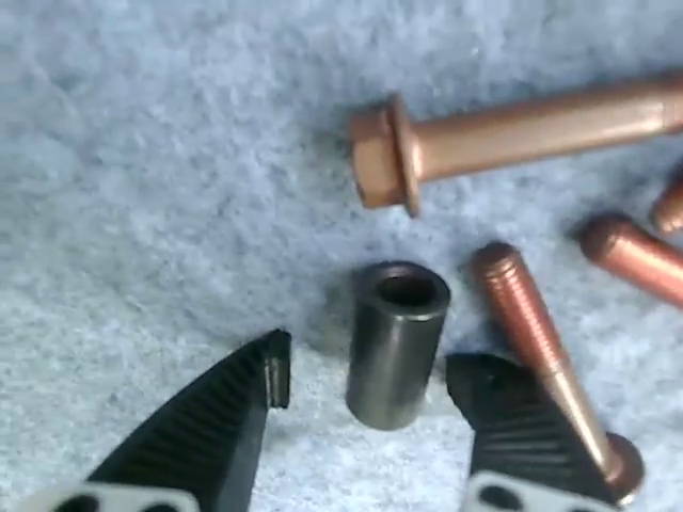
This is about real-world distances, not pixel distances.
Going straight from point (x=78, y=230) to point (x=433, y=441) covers 4.1 in.
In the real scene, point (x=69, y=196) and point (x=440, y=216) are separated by 2.9 in, point to point.
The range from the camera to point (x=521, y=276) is 3.8 in.
